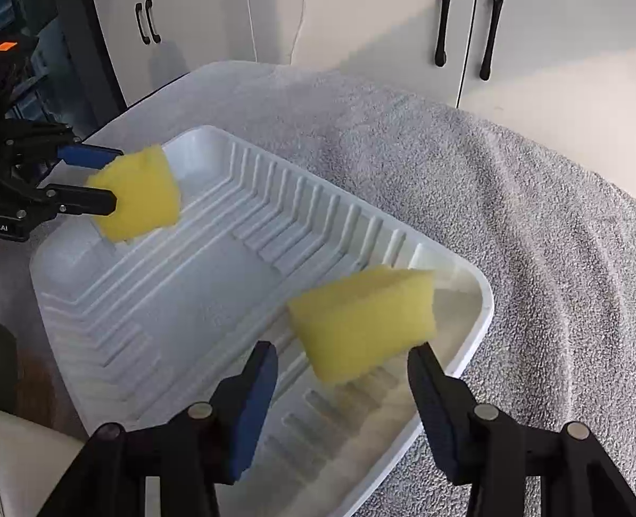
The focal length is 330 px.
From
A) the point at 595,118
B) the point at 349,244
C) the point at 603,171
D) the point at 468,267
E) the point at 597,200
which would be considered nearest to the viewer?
the point at 468,267

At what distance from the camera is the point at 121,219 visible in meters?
0.20

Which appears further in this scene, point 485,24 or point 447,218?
point 485,24

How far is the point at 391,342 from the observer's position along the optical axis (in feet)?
0.44

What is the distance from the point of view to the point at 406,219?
0.22 meters

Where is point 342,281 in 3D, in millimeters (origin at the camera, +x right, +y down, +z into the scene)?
(12, 11, 159)

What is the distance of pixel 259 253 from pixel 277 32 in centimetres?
46.0

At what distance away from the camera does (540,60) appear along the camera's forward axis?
0.27 meters

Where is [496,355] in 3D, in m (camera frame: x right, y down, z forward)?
(0.096, 0.053, 0.153)

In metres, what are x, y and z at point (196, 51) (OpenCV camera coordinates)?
(-0.283, -0.467, 0.594)

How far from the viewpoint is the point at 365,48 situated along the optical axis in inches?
15.81

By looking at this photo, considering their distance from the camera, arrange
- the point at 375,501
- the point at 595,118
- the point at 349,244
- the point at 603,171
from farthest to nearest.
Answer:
the point at 603,171
the point at 595,118
the point at 349,244
the point at 375,501

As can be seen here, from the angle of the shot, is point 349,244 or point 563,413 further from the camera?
point 349,244

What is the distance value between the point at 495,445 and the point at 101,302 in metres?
0.23

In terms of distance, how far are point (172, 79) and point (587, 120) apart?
2.957 feet

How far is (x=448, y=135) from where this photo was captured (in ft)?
0.92

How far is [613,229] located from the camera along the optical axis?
0.20m

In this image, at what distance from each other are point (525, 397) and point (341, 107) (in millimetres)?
311

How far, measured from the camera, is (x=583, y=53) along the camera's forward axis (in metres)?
0.22

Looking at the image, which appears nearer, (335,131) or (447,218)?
(447,218)

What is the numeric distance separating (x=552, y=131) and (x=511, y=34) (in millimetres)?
136

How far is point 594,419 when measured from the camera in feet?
0.39

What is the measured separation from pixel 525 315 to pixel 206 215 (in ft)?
0.74
